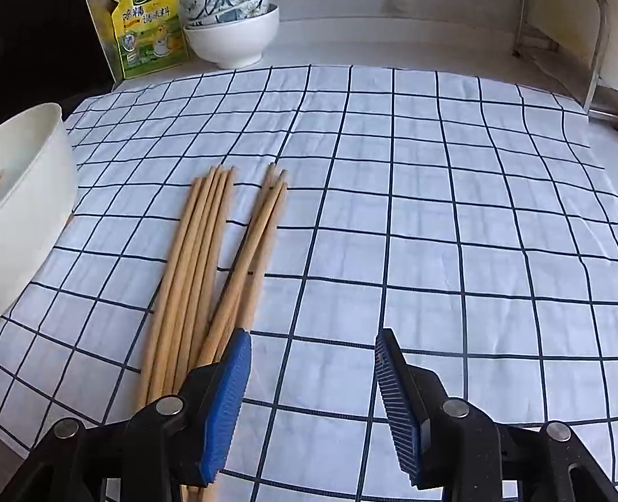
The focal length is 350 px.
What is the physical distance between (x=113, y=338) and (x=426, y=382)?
189 millimetres

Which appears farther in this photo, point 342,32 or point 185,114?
point 342,32

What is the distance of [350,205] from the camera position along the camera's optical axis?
0.246 metres

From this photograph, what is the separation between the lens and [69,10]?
0.365m

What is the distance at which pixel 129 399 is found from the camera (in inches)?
6.59

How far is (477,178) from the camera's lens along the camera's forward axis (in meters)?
0.253

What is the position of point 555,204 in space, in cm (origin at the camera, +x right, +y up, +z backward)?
(19.3, 3.7, -22.7)

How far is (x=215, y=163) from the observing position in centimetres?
29.5

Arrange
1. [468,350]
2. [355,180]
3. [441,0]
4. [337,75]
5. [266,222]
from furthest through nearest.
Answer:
[441,0] > [337,75] > [355,180] > [266,222] > [468,350]

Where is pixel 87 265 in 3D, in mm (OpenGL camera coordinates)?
(-172, -11, -236)

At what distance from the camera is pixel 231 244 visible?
0.765ft

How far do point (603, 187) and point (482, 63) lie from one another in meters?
0.282

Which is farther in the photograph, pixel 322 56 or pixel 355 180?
pixel 322 56

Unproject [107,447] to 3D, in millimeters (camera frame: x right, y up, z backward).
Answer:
(-48, -47, -65)

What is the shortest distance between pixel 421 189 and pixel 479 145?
0.090 m

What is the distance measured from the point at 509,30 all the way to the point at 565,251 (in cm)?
44.5

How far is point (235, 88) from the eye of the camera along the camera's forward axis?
37.9 centimetres

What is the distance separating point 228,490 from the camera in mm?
136

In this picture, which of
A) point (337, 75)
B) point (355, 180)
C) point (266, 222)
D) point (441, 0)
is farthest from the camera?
point (441, 0)

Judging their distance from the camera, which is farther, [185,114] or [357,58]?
[357,58]

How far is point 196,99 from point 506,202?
34.9 cm

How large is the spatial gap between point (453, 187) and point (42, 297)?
13.09 inches

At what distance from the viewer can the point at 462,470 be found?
5.5 cm
